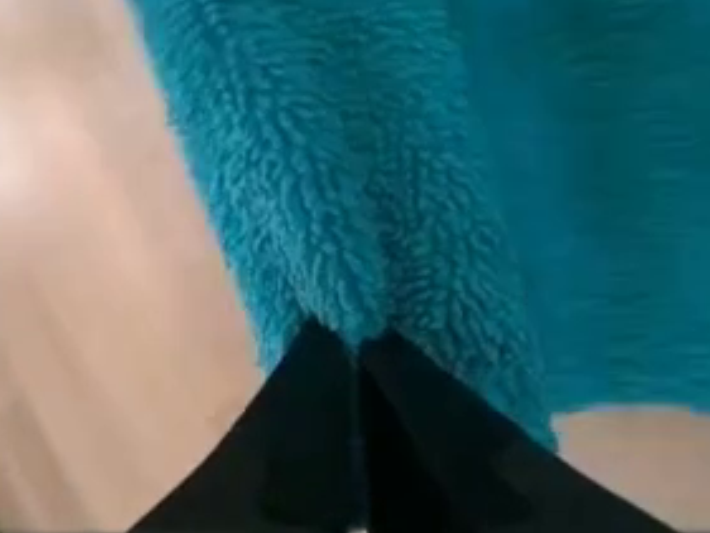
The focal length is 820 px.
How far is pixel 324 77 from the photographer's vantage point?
0.10m

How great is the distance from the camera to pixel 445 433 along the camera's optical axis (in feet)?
0.24

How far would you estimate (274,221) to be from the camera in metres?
0.10

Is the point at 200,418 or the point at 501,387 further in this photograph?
the point at 200,418

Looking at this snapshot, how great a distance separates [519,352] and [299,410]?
0.130ft

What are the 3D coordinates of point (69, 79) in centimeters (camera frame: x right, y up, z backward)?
(-7.3, 4.8, -20.4)

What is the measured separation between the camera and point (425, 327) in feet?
0.34

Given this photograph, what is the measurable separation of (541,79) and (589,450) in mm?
64

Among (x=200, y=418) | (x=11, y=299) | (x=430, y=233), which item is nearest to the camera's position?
(x=430, y=233)

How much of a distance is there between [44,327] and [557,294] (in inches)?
7.25

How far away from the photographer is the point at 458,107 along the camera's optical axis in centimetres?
10.7

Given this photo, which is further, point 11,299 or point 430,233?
point 11,299

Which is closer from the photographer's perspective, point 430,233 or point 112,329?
point 430,233

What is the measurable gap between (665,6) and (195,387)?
14.7 cm

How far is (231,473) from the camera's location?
66mm

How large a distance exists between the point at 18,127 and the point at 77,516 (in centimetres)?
14.1

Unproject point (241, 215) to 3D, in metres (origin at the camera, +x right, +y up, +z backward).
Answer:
(-0.015, 0.007, -0.107)

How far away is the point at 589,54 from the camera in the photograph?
0.12 metres

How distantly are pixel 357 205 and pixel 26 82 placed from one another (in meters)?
0.15

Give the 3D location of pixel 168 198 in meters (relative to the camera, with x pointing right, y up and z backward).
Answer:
(-0.045, 0.016, -0.195)

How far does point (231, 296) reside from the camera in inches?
7.56

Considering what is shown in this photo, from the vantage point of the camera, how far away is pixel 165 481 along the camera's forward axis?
0.24 metres

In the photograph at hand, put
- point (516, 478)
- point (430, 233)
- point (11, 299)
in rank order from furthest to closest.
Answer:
1. point (11, 299)
2. point (430, 233)
3. point (516, 478)
